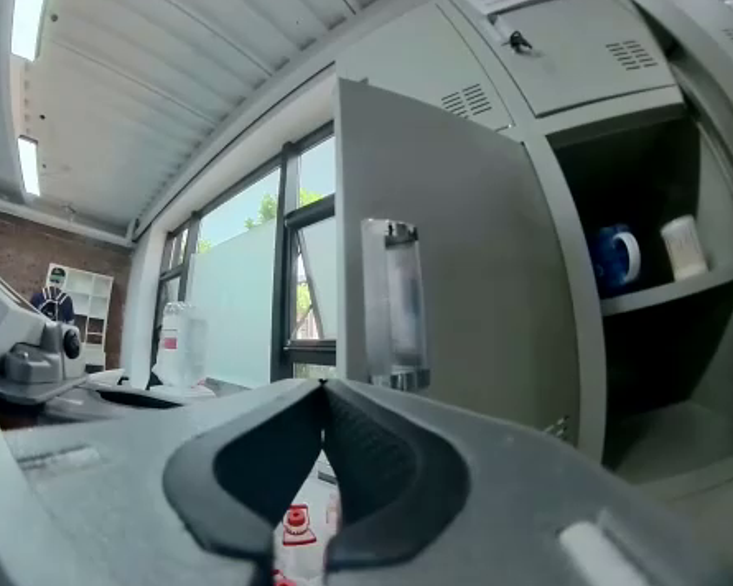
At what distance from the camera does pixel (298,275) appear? 156.1 cm.
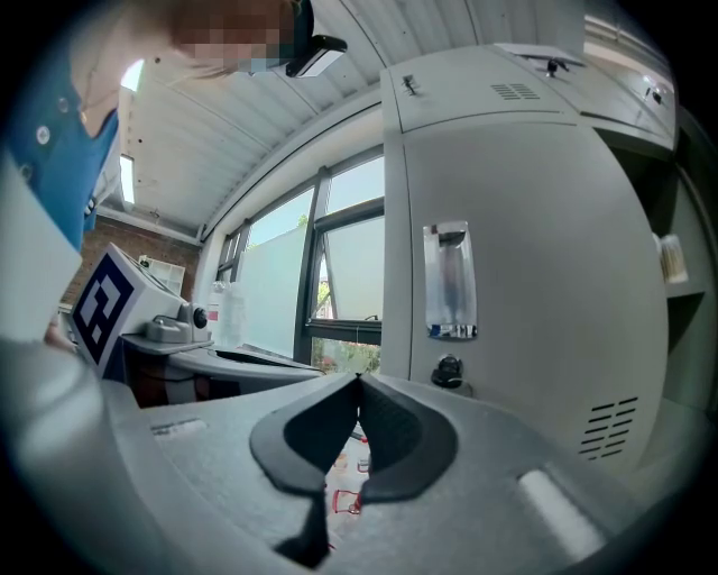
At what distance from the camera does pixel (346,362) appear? 121.3 cm.
